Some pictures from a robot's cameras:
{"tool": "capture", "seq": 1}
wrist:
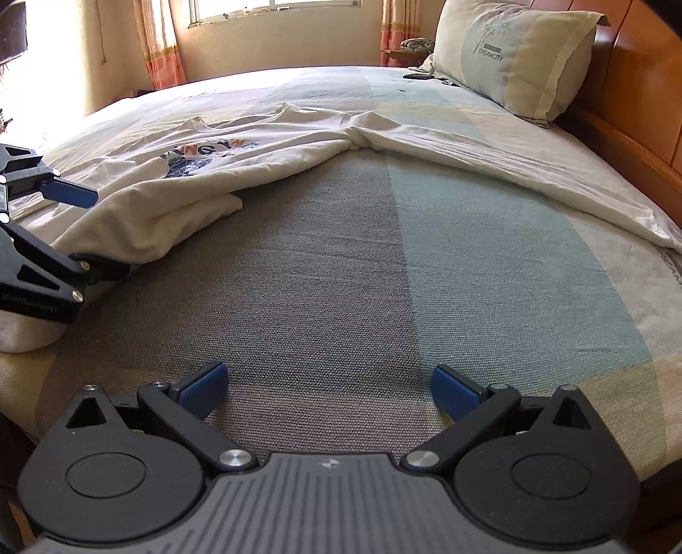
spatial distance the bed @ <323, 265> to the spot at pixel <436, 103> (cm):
56.4
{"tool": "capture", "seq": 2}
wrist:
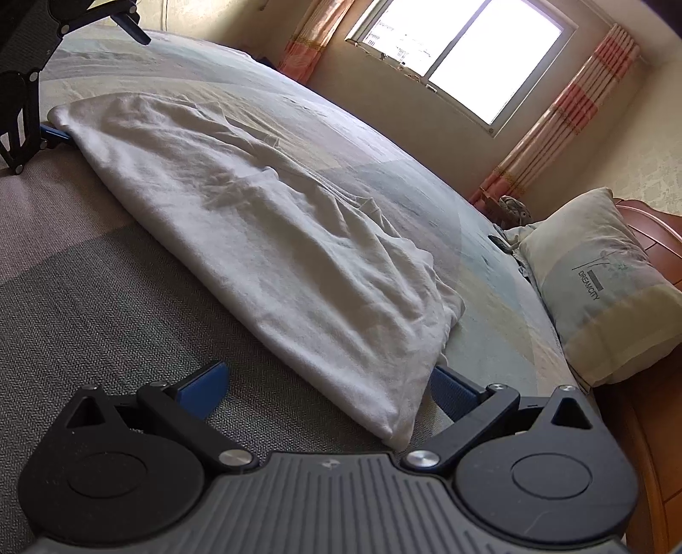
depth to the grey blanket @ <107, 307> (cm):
12.8
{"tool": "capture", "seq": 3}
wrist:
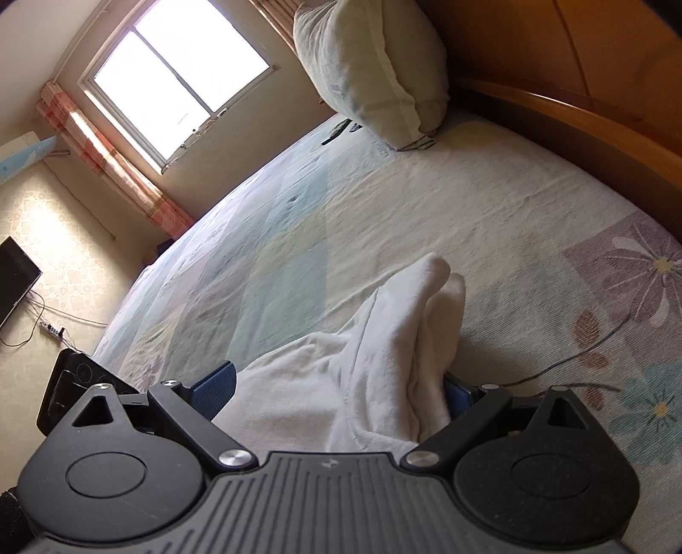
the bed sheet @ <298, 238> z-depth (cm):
53.6
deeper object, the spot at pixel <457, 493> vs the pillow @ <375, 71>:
pillow @ <375, 71>
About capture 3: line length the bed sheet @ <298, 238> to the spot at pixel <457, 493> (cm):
51.1
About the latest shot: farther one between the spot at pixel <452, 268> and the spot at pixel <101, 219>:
spot at pixel <101, 219>
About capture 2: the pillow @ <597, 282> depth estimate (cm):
51.1
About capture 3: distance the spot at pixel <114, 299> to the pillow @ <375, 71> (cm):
267.4
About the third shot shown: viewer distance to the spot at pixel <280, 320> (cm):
40.2
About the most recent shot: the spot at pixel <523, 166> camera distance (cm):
29.3
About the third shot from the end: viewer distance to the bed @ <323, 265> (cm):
20.6
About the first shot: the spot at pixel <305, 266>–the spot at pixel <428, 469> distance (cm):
16.5
